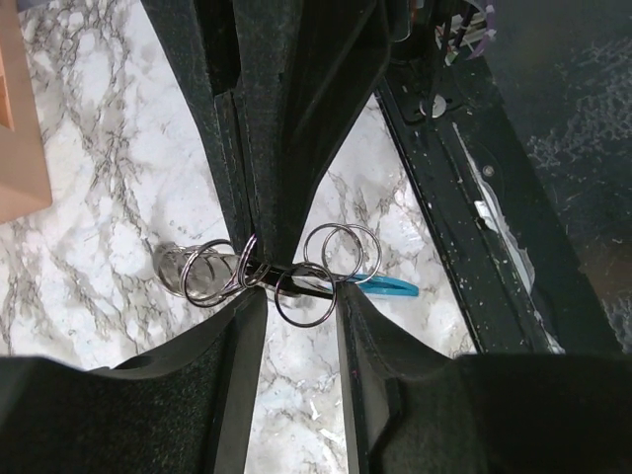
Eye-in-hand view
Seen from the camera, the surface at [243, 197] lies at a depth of 0.10 metres.
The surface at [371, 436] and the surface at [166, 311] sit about 0.41 metres from each other.
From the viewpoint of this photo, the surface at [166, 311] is 0.43 metres away.
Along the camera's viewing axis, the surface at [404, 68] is 0.45 metres out.
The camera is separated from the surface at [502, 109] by 0.44 metres.
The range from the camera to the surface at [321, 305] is 0.41 metres.
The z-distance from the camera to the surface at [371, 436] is 0.07 metres.
